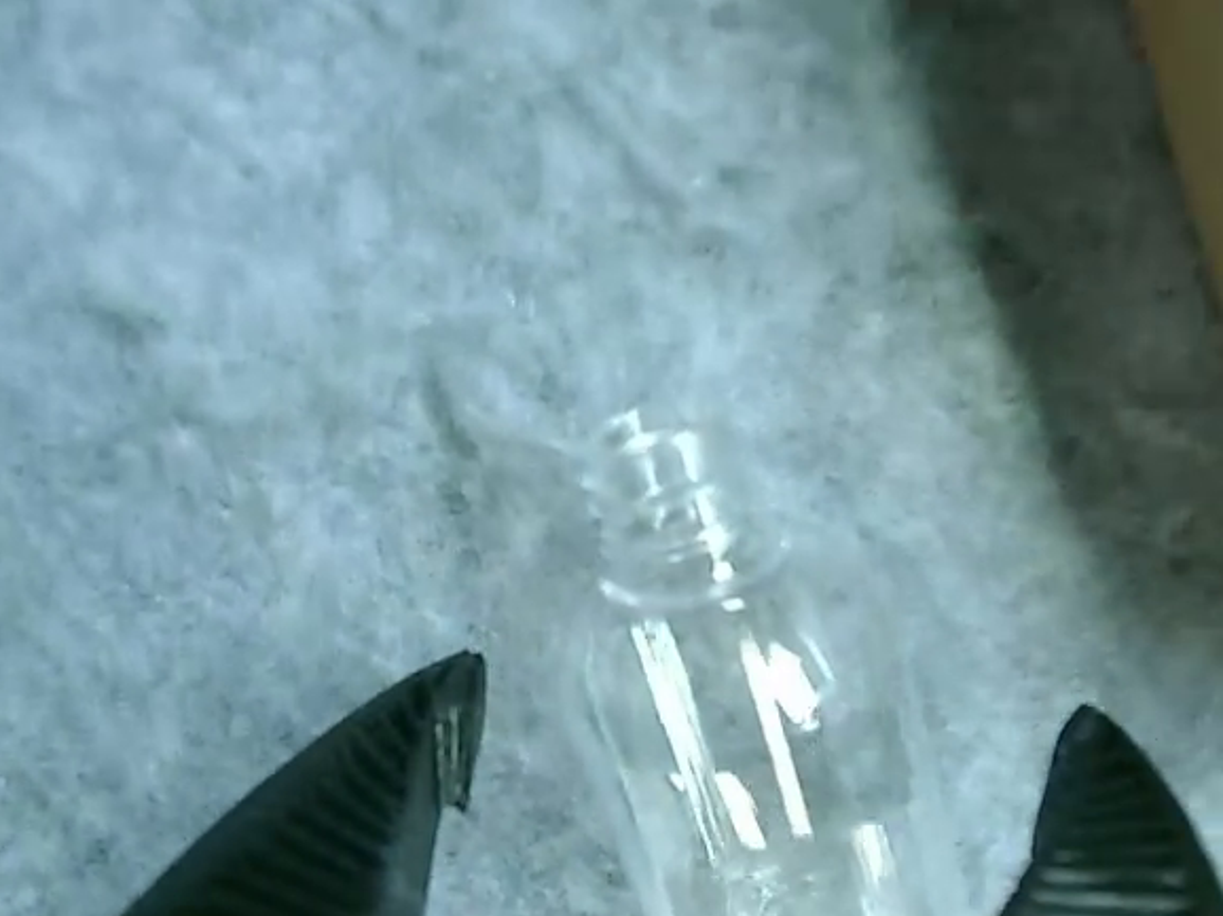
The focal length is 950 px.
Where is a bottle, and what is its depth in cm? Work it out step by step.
Pixel: (737, 735)
Edges: (591, 778), (889, 664)
Size in the image = √((889 - 591)² + (778 - 664)²) = 319 px
Physical size ≈ 4.6 cm
Depth = focal length × physical size / size in the image = 950 × 4.6 / 319 = 13.7 cm
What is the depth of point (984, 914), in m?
0.15
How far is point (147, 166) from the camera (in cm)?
11.1
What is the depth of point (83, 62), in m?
0.11
